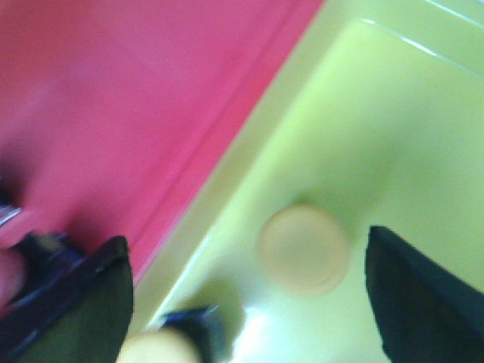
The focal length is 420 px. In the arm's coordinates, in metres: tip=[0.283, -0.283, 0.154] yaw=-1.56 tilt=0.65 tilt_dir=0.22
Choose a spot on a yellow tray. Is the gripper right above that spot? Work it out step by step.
Yellow tray: at (385, 124)
Spot straight below the gripper: (277, 264)
Gap right in the image ≈ 0.059 m
Gap up in the image ≈ 0.078 m
Image right, in the arm's axes = (cos(yaw), sin(yaw)) = (cos(-1.56), sin(-1.56)) = (0.011, -1.000)
Image up, in the arm's axes = (-sin(yaw), cos(yaw)) = (1.000, 0.011)
Move = gap right · image right + gap up · image up = 0.059 · (0.011, -1.000) + 0.078 · (1.000, 0.011) = (0.079, -0.058) m
Target = tip + move = (0.283, -0.283) + (0.079, -0.058) = (0.362, -0.341) m
Length of the move = √(0.079² + (-0.058)²) = 0.098 m
Lined up (within 0.02 m)? 0.098 ≥ 0.02, so no
